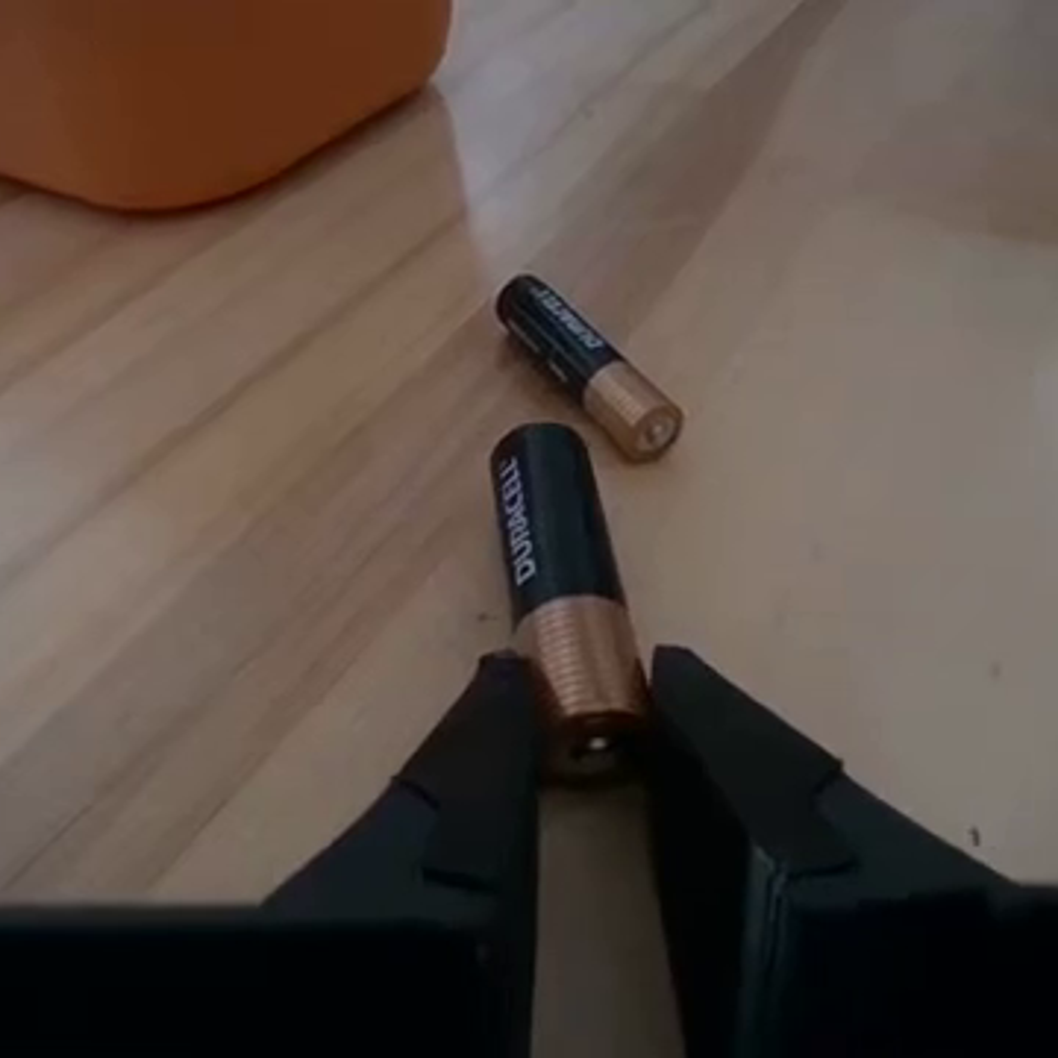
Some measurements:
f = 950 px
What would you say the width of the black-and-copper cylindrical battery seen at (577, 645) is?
The black-and-copper cylindrical battery seen at (577, 645): about 1.3cm.
